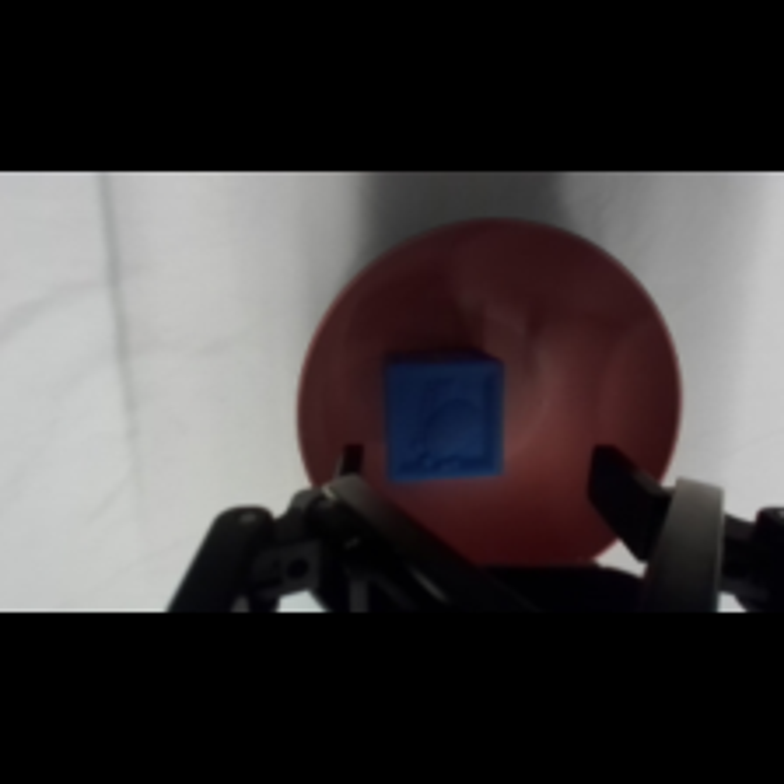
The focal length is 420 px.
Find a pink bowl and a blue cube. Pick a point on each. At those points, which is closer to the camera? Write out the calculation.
Pink bowl: at (526, 351), depth ≈ 24.8 cm
Blue cube: at (442, 418), depth ≈ 20.8 cm
Comparison: 20.8 < 24.8
Closer: blue cube
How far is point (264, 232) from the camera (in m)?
0.236
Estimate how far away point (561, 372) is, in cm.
24.8
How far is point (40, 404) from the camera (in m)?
0.251
